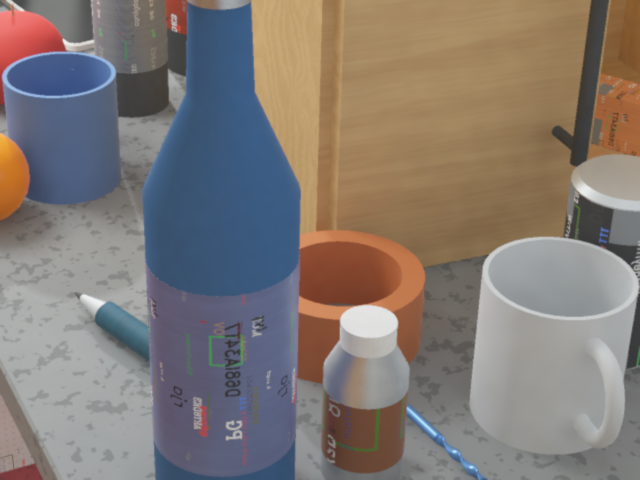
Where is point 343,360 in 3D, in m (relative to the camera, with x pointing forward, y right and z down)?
(0.736, 0.012, 0.063)

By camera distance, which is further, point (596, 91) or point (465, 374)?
point (596, 91)

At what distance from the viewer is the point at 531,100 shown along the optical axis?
92.9 cm

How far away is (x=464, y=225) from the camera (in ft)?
3.149

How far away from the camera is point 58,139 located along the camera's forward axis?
1.005 m

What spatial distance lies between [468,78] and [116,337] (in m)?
0.278

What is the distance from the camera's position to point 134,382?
2.784 feet

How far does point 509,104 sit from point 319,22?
14.7cm

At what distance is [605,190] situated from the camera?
817 mm

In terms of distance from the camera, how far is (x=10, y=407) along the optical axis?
0.859 meters

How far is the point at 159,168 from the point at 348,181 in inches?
10.53

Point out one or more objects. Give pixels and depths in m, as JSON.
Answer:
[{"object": "mug", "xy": [550, 355], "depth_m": 0.765}]

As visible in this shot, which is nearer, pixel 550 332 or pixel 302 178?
pixel 550 332

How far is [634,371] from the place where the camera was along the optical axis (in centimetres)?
87.1

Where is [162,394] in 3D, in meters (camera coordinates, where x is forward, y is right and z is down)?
(0.706, -0.079, 0.078)

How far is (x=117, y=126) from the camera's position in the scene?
104.2cm

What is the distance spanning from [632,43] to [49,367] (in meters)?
0.624

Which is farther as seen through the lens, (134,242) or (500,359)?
(134,242)
